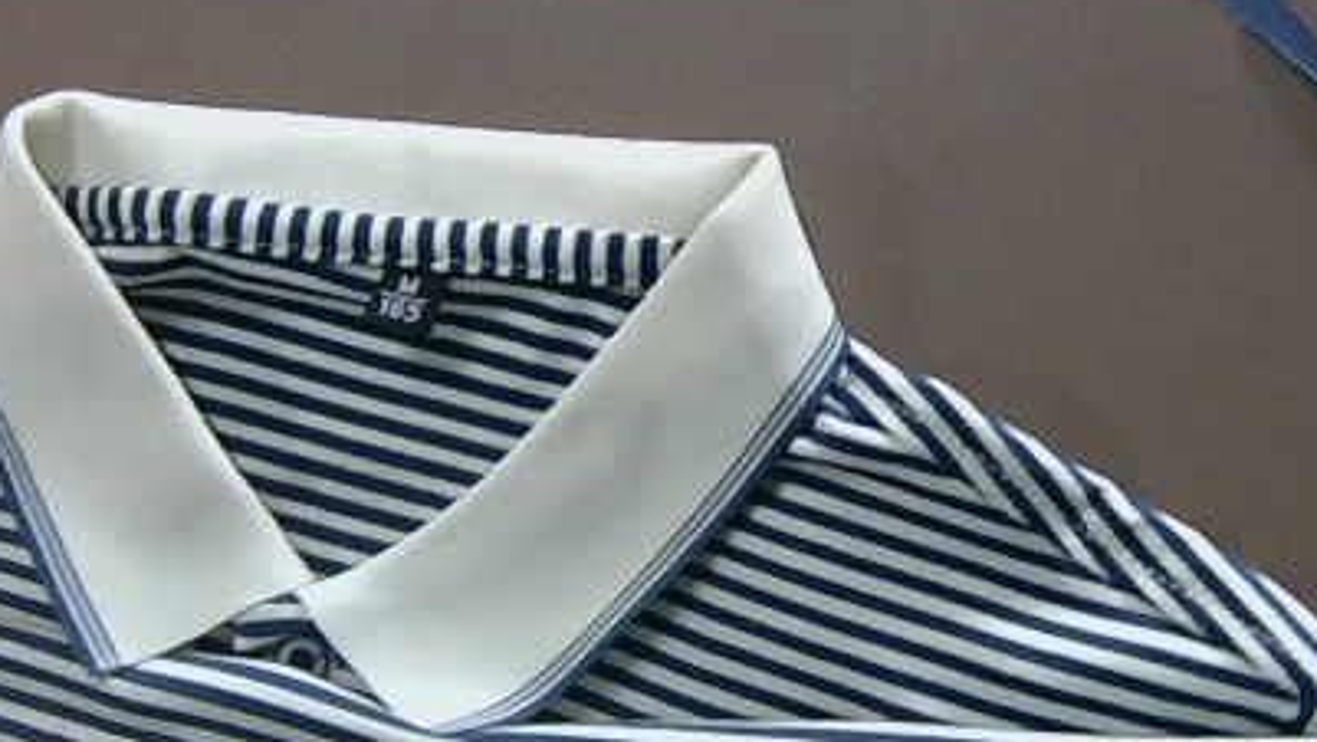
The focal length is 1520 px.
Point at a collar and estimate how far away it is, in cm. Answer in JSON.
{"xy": [464, 622], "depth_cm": 28.5}
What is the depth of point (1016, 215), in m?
0.304
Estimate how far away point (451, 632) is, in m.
0.285
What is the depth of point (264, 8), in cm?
32.8
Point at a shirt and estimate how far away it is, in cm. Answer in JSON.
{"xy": [487, 723], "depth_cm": 27.8}
